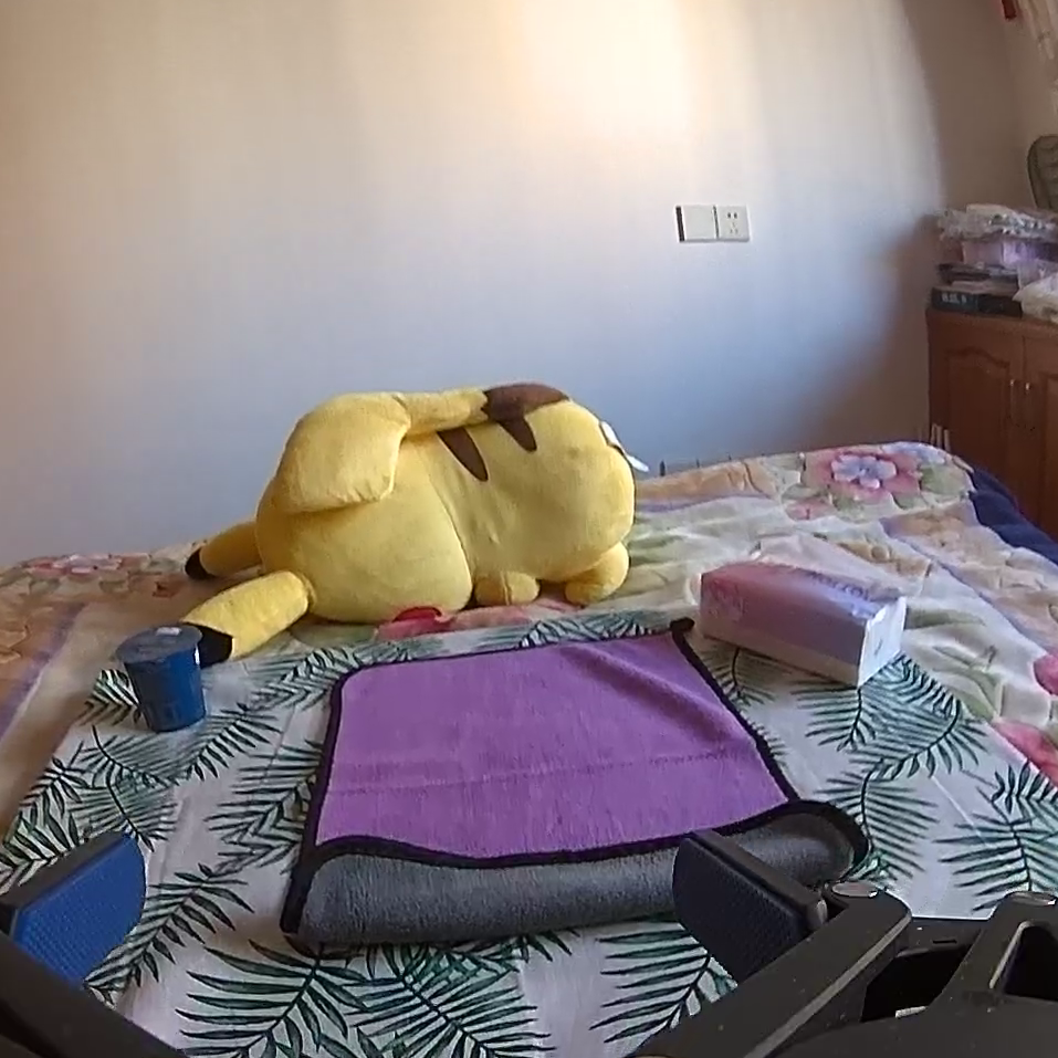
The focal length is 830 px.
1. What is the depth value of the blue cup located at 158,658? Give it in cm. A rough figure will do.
About 58 cm from the camera.
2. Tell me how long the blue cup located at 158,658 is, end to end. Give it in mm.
80 mm end to end.
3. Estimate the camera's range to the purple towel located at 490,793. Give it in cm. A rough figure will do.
About 48 cm.
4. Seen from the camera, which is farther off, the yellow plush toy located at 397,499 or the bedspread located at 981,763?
The yellow plush toy, it's more distant.
